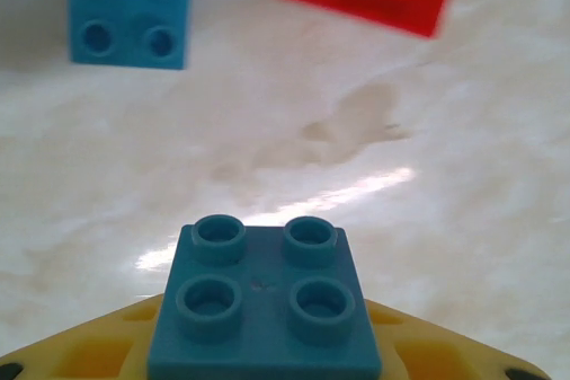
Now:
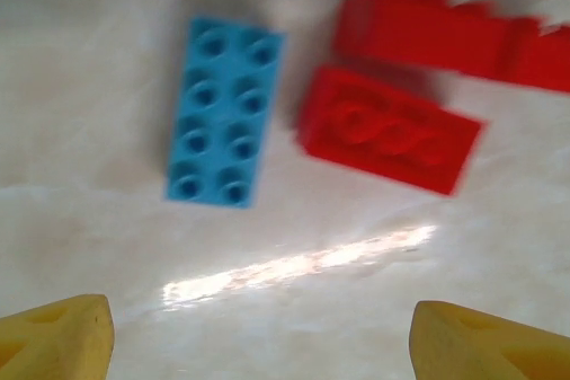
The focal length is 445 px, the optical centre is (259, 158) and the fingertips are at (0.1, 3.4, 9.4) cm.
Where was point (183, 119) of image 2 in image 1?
out of view
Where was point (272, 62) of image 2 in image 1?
out of view
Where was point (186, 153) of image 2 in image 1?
out of view
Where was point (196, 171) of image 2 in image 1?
[105, 18]
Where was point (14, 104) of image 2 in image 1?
out of view
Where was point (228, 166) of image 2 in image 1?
[145, 9]
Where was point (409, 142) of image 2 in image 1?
out of view
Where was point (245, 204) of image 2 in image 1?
[175, 59]
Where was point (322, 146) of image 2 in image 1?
out of view
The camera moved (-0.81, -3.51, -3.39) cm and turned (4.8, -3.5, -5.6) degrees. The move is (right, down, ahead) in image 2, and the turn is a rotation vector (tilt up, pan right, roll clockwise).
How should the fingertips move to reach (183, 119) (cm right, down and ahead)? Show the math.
Match in image 1: out of view, so can't triangulate
Depth by eye ≈ 14.9 cm
Right of the camera = (x − centre x) × depth / focal length = (183 − 259) × 14.9 / 445 = -2.5 cm
Down from the camera = (y − centre y) × depth / focal length = (119 − 158) × 14.9 / 445 = -1.3 cm
From the fingertips = (right, down, depth) − fingertips = (-2.5, -1.3, 14.9) − (0.1, 3.4, 9.4) = (-2.6, -4.7, 5.5) cm
Between the fingers? no
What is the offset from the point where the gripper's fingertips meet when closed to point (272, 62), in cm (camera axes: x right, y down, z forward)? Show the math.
Match in image 1: out of view, so can't triangulate
Depth by eye ≈ 14.5 cm
Right of the camera = (x − centre x) × depth / focal length = (272 − 259) × 14.5 / 445 = 0.4 cm
Down from the camera = (y − centre y) × depth / focal length = (62 − 158) × 14.5 / 445 = -3.1 cm
From the fingertips = (right, down, depth) − fingertips = (0.4, -3.1, 14.5) − (0.1, 3.4, 9.4) = (0.3, -6.5, 5.1) cm
Between the fingers? no
